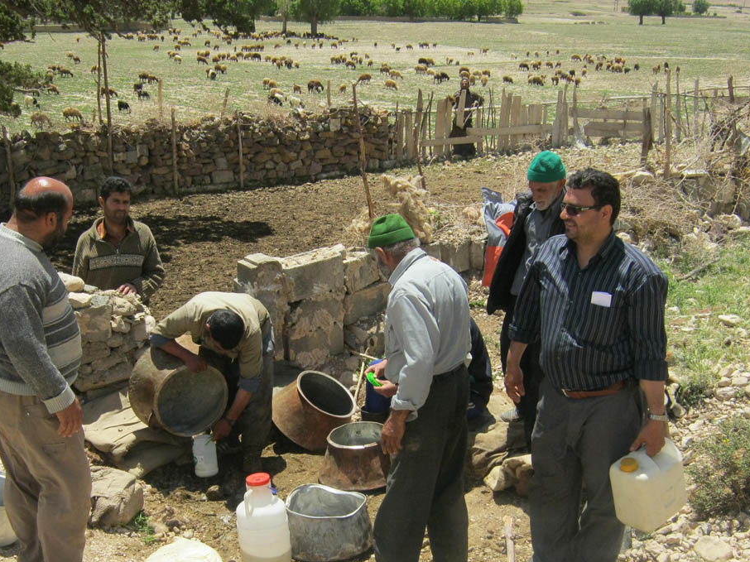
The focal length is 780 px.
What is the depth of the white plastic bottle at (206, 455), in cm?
500.8
